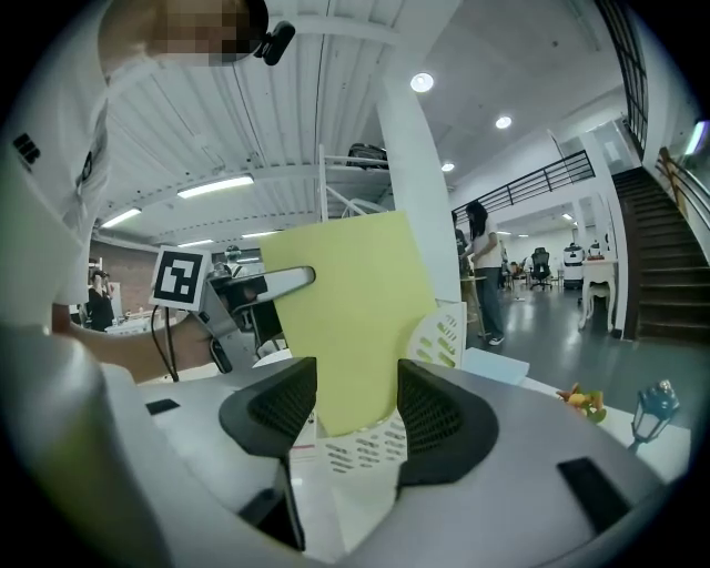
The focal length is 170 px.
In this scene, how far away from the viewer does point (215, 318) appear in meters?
0.143

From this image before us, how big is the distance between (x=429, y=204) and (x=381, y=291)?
2.729ft

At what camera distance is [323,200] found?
0.940 meters

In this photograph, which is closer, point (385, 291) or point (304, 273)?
point (304, 273)

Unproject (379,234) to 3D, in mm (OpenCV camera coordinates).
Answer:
(34, -62, 239)

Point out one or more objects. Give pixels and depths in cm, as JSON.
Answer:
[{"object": "file holder", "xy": [444, 334], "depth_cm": 22.8}, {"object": "folder", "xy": [350, 312], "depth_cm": 21.8}]

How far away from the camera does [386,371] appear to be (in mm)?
217

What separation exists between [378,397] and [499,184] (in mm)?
7431

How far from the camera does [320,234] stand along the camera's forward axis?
0.220 metres

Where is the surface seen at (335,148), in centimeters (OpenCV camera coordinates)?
(-29.7, -179.4, 199.1)

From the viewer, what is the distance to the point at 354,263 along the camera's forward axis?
228 millimetres

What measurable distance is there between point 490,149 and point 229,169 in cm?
771.2

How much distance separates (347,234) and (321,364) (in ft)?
0.585

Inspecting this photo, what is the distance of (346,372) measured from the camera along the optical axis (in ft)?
0.678

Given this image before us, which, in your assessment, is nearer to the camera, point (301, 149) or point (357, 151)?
point (357, 151)

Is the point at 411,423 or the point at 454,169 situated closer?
the point at 411,423

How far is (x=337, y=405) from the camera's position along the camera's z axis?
19.7 cm

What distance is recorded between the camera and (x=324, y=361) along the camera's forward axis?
204mm
